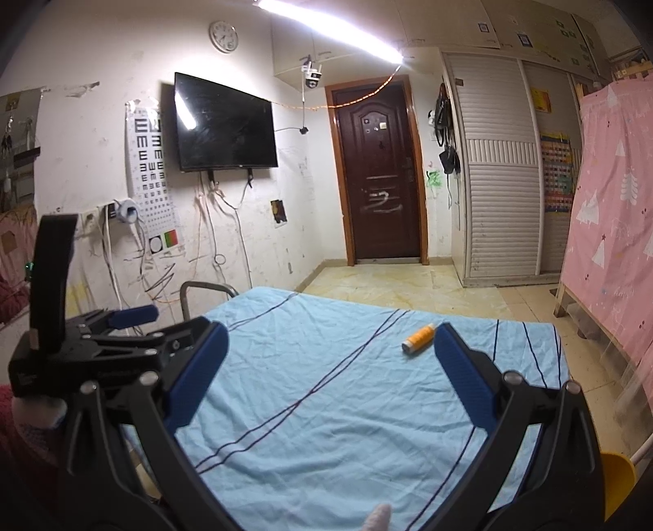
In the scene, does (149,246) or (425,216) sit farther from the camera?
(425,216)

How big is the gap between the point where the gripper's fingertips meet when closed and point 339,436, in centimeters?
13.5

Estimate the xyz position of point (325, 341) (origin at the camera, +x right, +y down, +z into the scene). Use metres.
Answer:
(-0.007, 0.117, 0.335)

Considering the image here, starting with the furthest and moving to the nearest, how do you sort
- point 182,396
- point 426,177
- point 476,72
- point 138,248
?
point 426,177 → point 476,72 → point 138,248 → point 182,396

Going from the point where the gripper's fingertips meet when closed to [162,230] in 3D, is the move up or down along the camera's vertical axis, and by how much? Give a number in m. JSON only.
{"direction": "up", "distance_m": 0.161}

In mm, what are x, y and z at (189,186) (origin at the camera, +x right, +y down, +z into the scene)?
(-729, -365, 1113)

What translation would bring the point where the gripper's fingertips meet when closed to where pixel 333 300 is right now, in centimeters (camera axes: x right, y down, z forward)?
(0.3, 4.1, 31.9)

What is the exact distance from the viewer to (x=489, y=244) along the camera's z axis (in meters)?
1.77

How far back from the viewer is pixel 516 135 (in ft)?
4.65

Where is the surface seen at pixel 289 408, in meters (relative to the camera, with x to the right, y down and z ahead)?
(-0.042, 0.154, 0.222)

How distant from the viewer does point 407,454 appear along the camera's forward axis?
0.500 ft

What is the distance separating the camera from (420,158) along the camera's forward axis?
2278mm

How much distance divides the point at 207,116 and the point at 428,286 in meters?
2.09

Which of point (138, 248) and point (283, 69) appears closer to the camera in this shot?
point (138, 248)

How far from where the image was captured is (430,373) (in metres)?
0.24

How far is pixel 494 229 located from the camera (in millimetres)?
1715

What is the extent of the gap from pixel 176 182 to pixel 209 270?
502 mm

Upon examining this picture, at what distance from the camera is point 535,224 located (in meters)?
1.57

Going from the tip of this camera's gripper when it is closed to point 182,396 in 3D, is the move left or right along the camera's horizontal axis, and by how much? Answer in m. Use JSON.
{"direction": "left", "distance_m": 0.050}

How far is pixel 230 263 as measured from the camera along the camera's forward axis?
4.717 ft

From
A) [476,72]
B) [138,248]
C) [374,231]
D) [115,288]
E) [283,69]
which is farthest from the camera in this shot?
[374,231]

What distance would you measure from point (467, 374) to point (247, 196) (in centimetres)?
171.3

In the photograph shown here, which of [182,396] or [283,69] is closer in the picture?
[182,396]

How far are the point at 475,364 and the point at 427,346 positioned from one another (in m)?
0.24

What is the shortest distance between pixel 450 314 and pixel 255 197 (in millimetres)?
1613

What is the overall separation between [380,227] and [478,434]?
2622 mm

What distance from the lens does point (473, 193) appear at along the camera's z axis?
66.65 inches
